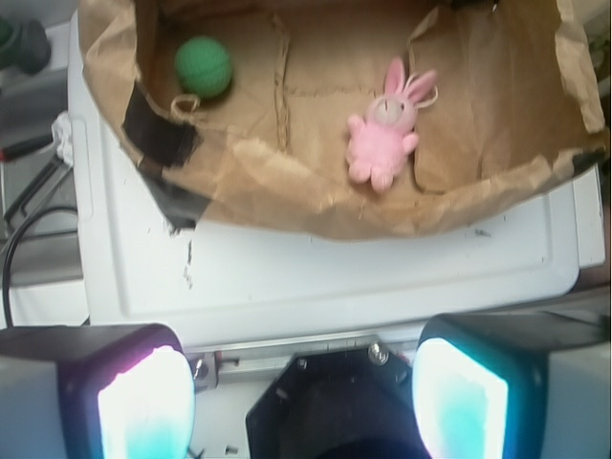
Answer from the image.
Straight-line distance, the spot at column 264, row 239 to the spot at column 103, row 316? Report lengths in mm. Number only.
146
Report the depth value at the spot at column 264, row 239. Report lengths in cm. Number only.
25.0
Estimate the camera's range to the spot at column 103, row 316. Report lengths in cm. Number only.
25.0
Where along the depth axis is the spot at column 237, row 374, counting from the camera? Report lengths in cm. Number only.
24.5
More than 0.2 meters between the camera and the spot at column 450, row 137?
yes
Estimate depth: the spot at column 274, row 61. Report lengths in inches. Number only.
9.6
